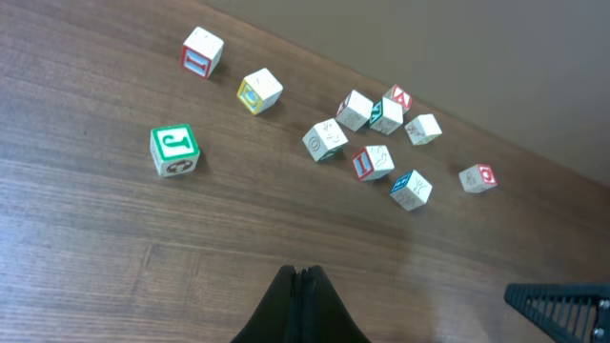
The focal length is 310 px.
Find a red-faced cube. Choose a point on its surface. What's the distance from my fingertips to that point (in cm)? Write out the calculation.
Where the fingertips would meet: at (302, 281), depth ≈ 9.5 cm
Red-faced cube: at (477, 177), depth ≈ 41.1 cm
Forward = object depth − fingertip depth = 41.1 − 9.5 = 31.6 cm
Right of the fingertips ≈ 23.1 cm
Down from the fingertips ≈ -2.6 cm
Total distance = √(forward² + right² + down²) = √(31.6² + 23.1² + (-2.6)²) = 39.2 cm
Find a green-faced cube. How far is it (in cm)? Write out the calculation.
Location: (174, 148)
Opposite edges: (169, 127), (180, 172)
Apparent span = √((180 − 169)² + (172 − 127)²) = 46 px
Actual span ≈ 3.8 cm
Distance = focal length × actual span / apparent span = 310 × 3.8 / 46 = 25.6 cm
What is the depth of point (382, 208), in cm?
34.7
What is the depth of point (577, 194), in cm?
57.6
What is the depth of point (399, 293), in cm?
30.9
